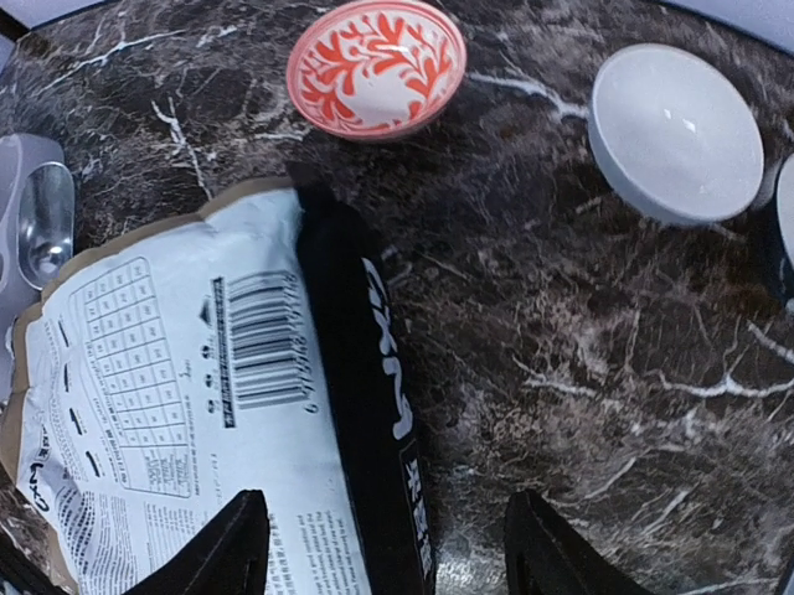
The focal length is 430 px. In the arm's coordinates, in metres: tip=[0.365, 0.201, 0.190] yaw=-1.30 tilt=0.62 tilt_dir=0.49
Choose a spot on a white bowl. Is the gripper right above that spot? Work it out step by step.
White bowl: pixel (676, 148)
Where the gripper would land: (430, 422)
Offset right in the picture ≈ 0.175 m
Offset up in the picture ≈ 0.171 m
Picture right, in the arm's axes = (cos(yaw), sin(yaw)) = (cos(-1.30), sin(-1.30)) = (0.267, -0.964)
Picture up, in the arm's axes = (-sin(yaw), cos(yaw)) = (0.964, 0.267)
Move = offset right · picture right + offset up · picture up = 0.175 · (0.267, -0.964) + 0.171 · (0.964, 0.267) = (0.212, -0.123) m
Goal = tip + move = (0.365, 0.201) + (0.212, -0.123) = (0.577, 0.078) m
Distance to move = √(0.212² + (-0.123)²) = 0.245 m
Lined up (within 0.02 m)? 0.245 ≥ 0.02, so no
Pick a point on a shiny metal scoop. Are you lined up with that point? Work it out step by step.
Shiny metal scoop: pixel (45, 232)
Where the gripper would land: (430, 422)
Offset right in the picture ≈ -0.332 m
Offset up in the picture ≈ 0.142 m
Picture right, in the arm's axes = (cos(yaw), sin(yaw)) = (cos(-1.30), sin(-1.30)) = (0.267, -0.964)
Picture up, in the arm's axes = (-sin(yaw), cos(yaw)) = (0.964, 0.267)
Move = offset right · picture right + offset up · picture up = -0.332 · (0.267, -0.964) + 0.142 · (0.964, 0.267) = (0.048, 0.358) m
Goal = tip + move = (0.365, 0.201) + (0.048, 0.358) = (0.413, 0.559) m
Distance to move = √(0.048² + 0.358²) = 0.361 m
Lined up (within 0.02 m)? 0.361 ≥ 0.02, so no
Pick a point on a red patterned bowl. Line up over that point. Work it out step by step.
Red patterned bowl: pixel (376, 68)
Where the gripper would land: (430, 422)
Offset right in the picture ≈ -0.030 m
Offset up in the picture ≈ 0.246 m
Picture right, in the arm's axes = (cos(yaw), sin(yaw)) = (cos(-1.30), sin(-1.30)) = (0.267, -0.964)
Picture up, in the arm's axes = (-sin(yaw), cos(yaw)) = (0.964, 0.267)
Move = offset right · picture right + offset up · picture up = -0.030 · (0.267, -0.964) + 0.246 · (0.964, 0.267) = (0.229, 0.095) m
Goal = tip + move = (0.365, 0.201) + (0.229, 0.095) = (0.594, 0.296) m
Distance to move = √(0.229² + 0.095²) = 0.248 m
Already lined up (within 0.02 m)? 0.248 ≥ 0.02, so no
